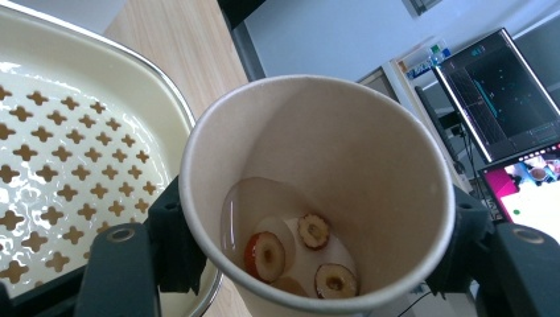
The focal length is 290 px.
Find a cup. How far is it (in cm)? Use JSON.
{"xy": [308, 132], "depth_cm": 11.5}
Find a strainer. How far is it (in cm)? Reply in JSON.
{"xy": [95, 123], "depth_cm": 14.5}
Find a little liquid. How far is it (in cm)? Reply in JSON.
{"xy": [264, 205], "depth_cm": 13.4}
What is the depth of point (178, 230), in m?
0.070
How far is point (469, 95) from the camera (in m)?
1.446
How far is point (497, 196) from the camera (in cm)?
142.4
